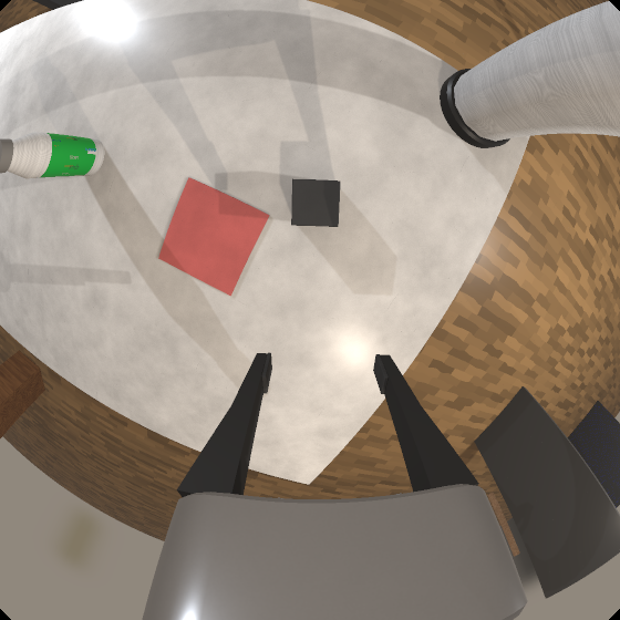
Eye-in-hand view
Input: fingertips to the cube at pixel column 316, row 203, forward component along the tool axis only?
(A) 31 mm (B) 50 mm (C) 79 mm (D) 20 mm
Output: (C)
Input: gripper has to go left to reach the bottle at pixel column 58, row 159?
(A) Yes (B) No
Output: (A)
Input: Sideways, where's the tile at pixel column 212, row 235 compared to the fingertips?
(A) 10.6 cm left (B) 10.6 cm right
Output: (A)
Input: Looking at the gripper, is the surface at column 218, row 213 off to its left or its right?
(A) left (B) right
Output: (A)
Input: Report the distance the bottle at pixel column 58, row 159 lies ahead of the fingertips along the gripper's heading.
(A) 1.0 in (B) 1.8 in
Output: (B)
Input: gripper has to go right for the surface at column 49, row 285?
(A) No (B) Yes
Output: (A)
